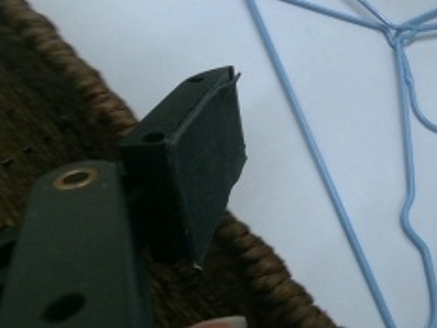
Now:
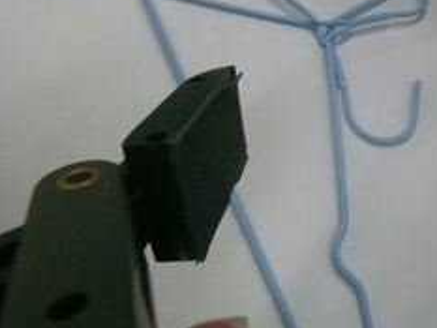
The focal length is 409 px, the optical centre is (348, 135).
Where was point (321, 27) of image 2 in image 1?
[391, 30]
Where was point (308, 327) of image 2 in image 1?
[382, 275]
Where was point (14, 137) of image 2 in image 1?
[146, 96]
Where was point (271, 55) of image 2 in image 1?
[349, 50]
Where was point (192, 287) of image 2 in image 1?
[287, 232]
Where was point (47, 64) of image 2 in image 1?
[170, 40]
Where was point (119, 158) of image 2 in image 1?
hidden
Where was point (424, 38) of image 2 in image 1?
out of view
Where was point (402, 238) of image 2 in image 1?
out of view
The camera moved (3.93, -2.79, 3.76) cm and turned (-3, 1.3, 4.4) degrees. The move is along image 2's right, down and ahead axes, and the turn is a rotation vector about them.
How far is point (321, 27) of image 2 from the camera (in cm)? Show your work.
In image 1: (391, 30)
Lens distortion: small
Without the rotation = (391, 30) rotated by (3, -1.3, -4.4) degrees = (373, 4)
Shift in x = 373 - 321 = 52 px
Pixels from centre = 373 - 348 = 25 px
Depth = (focal length * move right - pixels from centre * move ahead) / shift = (409 * 3.93 - 25 * 3.76) / 52 = (1607.37 - 94) / 52 = 1513.37 / 52 = 29.1 cm
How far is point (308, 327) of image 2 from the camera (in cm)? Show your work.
In image 1: (382, 275)
Lens distortion: small
Without the rotation = (382, 275) rotated by (3, -1.3, -4.4) degrees = (382, 249)
Shift in y = 249 - 327 = -78 px
Pixels from centre = 249 - 135 = 114 px
Depth = (focal length * move down - pixels from centre * move ahead) / shift = (409 * (-2.79) - 114 * 3.76) / (-78) = (-1141.11 - 428.64) / (-78) = -1569.75 / (-78) = 20.1 cm
